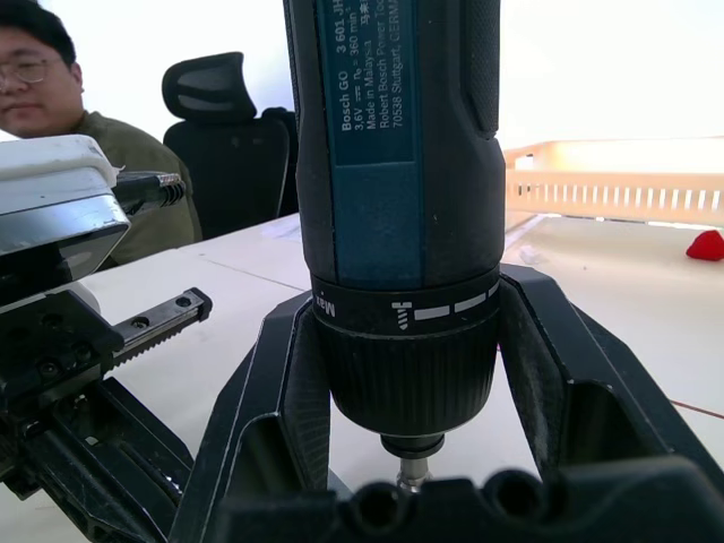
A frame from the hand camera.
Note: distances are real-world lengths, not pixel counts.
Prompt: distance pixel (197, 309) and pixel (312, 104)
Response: 10.1 centimeters

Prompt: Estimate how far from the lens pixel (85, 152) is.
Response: 9.2 centimeters

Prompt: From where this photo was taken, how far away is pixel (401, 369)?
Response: 7.7 centimeters

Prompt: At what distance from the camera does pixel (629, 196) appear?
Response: 40.8 centimeters

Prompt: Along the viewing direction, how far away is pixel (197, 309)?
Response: 14.9 centimeters

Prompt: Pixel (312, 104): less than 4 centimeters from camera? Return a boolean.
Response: false

